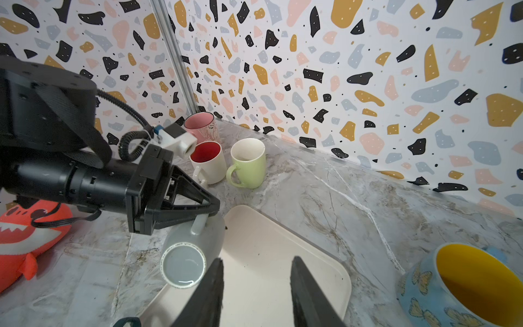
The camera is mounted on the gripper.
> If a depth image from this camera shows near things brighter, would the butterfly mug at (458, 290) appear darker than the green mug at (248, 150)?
no
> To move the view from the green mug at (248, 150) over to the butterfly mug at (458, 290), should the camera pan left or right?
right
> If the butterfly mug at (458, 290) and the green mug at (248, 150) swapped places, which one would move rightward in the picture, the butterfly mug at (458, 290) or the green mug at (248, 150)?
the green mug
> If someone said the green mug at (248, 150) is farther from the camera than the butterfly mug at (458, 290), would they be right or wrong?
right
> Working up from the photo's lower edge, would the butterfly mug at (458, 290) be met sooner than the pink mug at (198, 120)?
yes
